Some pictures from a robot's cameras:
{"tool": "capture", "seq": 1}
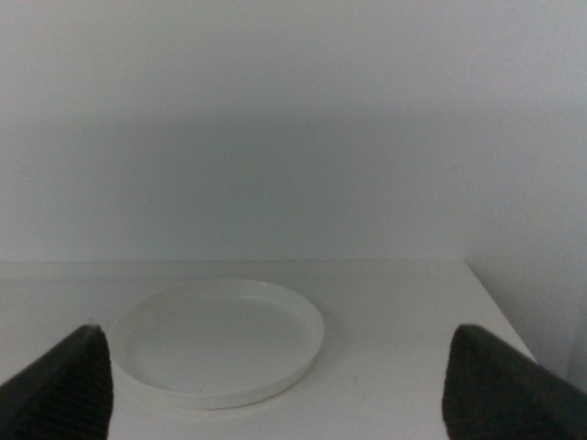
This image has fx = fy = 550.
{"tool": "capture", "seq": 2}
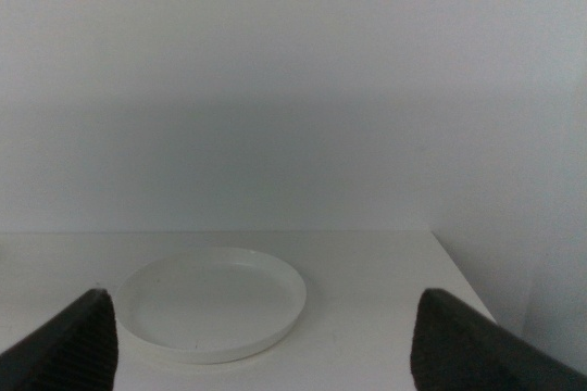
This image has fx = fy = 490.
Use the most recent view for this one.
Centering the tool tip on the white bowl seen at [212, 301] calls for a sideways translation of 3.3cm to the left.
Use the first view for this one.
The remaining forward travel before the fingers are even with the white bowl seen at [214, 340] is 33.1cm.
